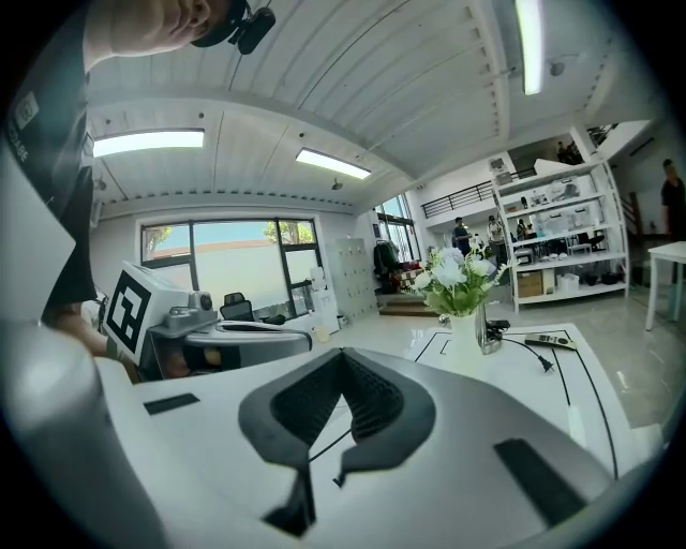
the camera and the vase at pixel (465, 330) less than 0.2 m apart? Return JSON.
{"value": false}
Not the pixel distance, the real one: how far is the point at (242, 195) from the vase at pixel (465, 330) (metres)? Return JSON.
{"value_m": 3.41}
How far off is the point at (307, 230) from whoever took this picture (metres)? Return JSON.
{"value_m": 3.68}
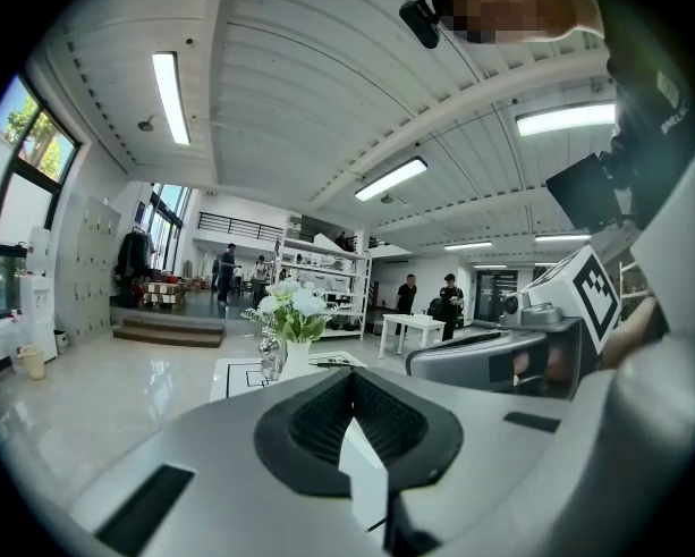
the camera and the vase at pixel (294, 353) less than 0.8 m apart? Return JSON.
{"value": true}
Not the pixel distance, the real one: how far is the vase at pixel (294, 353) from the point at (449, 176) (metres)? Return JSON.
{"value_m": 2.84}
How far off is the point at (299, 268) from whoever took this picture (metres)? Return JSON.
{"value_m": 3.08}
